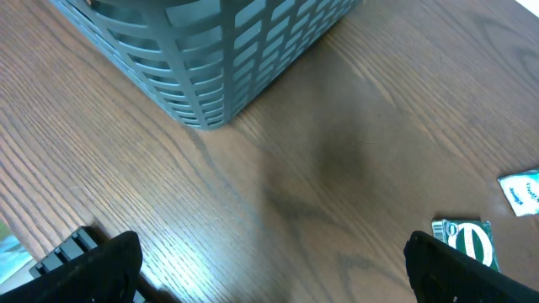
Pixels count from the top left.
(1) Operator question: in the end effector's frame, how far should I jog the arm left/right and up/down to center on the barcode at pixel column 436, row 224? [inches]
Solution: right by 8.1 inches / down by 6.2 inches
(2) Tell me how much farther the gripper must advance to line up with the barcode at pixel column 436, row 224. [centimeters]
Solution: 19.5 centimeters
